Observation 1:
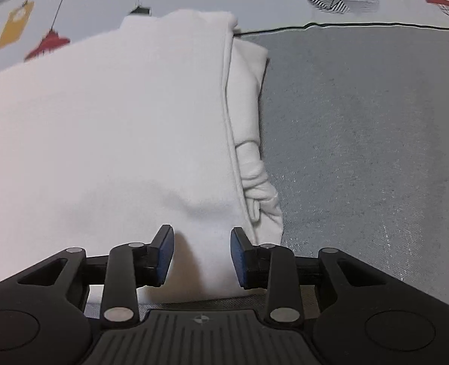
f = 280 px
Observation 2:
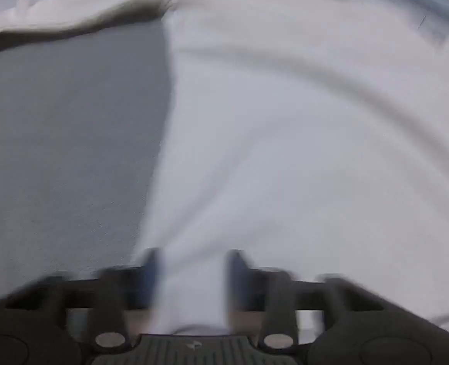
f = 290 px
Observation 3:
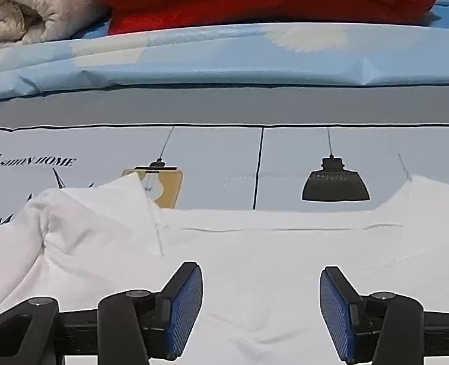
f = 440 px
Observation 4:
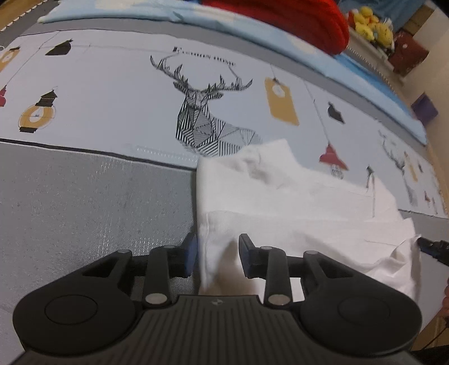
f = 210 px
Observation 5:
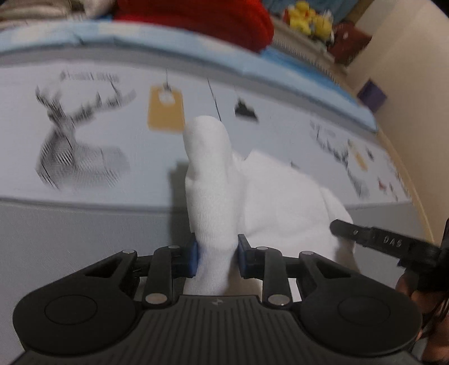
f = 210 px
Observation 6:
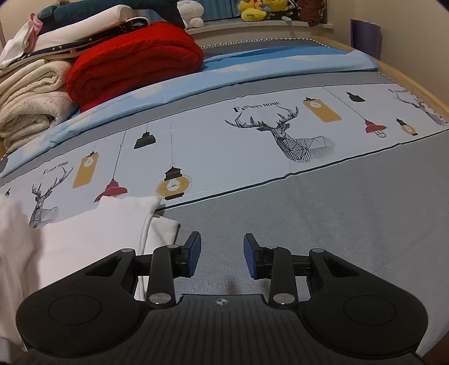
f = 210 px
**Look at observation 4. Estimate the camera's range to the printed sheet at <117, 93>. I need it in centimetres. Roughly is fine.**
Somewhere near 25 cm.

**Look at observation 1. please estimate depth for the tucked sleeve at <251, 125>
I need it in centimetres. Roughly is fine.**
Around 18 cm.

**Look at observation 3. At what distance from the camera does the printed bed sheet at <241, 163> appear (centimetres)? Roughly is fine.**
The camera is 43 cm from the printed bed sheet at <241, 163>.

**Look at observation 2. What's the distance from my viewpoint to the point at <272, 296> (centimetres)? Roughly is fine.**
Around 8 cm.

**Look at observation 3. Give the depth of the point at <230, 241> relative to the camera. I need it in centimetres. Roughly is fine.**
The depth is 35 cm.

